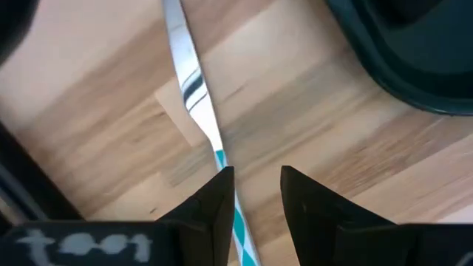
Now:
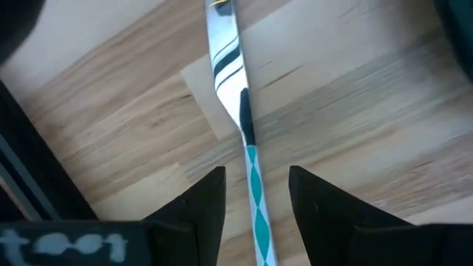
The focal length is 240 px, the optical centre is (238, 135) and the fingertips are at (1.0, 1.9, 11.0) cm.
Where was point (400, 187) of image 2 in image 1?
[347, 170]
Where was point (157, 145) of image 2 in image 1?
[140, 158]
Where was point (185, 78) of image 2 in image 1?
[158, 99]
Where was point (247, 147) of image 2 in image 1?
[216, 152]
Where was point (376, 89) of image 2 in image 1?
[316, 91]
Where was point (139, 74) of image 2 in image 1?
[119, 100]
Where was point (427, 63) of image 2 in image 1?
[349, 69]
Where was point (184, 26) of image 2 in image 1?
[153, 56]
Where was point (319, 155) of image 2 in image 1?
[277, 152]
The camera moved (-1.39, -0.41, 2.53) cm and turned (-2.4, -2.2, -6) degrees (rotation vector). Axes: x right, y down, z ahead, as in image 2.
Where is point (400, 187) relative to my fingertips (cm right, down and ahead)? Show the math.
In image 1: (347, 170)
Lens distortion: small
Corrected for the turn = (347, 170) rotated by (2.4, 2.2, 6) degrees = (354, 172)
Shift in x = 354 - 400 = -46 px
Pixels from centre = 354 - 238 = 116 px
Depth = (focal length · move right - pixels from centre · move ahead) / shift = (240 · (-1.39) - 116 · 2.53) / (-46) = (-333.6 - 293.48) / (-46) = -627.08 / (-46) = 13.6 cm
Right of the camera = (x - centre x) · depth / focal length = (400 - 238) · 13.6 / 240 = 9.2 cm
Down from the camera = (y - centre y) · depth / focal length = (187 - 135) · 13.6 / 240 = 2.9 cm
From the fingertips = (right, down, depth) - fingertips = (9.2, 2.9, 13.6) - (1.0, 1.9, 11.0) = (8.2, 1.0, 2.6) cm
Between the fingers? no
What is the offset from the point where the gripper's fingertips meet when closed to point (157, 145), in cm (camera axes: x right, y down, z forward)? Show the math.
In image 1: (140, 158)
Lens distortion: small
Corrected for the turn = (140, 158) rotated by (2.4, 2.2, 6) degrees = (149, 138)
Shift in x = 149 - 157 = -8 px, too small to triangulate
Estimated depth ≈ 14.4 cm
Right of the camera = (x - centre x) · depth / focal length = (157 - 238) · 14.4 / 240 = -4.9 cm
Down from the camera = (y - centre y) · depth / focal length = (145 - 135) · 14.4 / 240 = 0.6 cm
From the fingertips = (right, down, depth) - fingertips = (-4.9, 0.6, 14.4) - (1.0, 1.9, 11.0) = (-5.9, -1.3, 3.4) cm
Between the fingers? no
